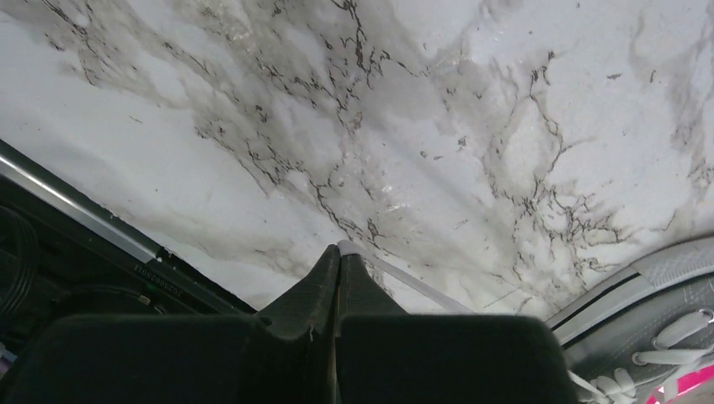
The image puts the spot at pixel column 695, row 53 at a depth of 0.167 meters.
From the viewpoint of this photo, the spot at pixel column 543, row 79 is 0.168 meters away.
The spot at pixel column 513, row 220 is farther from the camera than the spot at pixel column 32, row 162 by 0.049 meters.
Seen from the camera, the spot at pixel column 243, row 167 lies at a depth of 0.181 meters.
